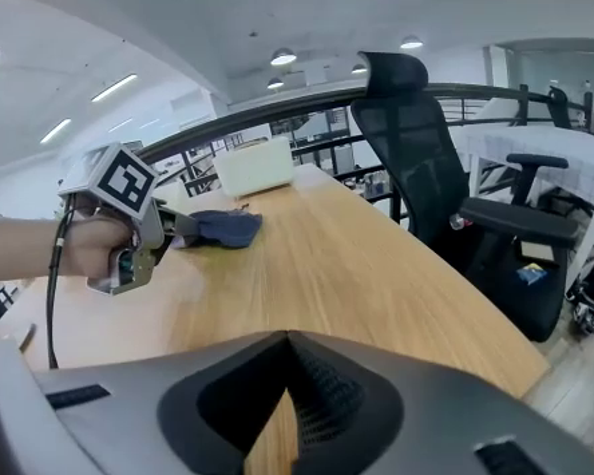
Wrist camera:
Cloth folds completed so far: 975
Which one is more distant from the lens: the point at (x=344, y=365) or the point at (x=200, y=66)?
the point at (x=200, y=66)
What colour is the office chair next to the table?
Black
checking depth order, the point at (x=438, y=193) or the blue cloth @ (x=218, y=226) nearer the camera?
the blue cloth @ (x=218, y=226)
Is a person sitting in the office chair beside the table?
No, the chair has nobody sitting in it.
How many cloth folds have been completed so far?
975 cloth folds have been completed so far.
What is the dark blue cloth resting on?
The dark blue cloth is resting on the wooden table.
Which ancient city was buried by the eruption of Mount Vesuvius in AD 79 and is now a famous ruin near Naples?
The city was Pompeii.
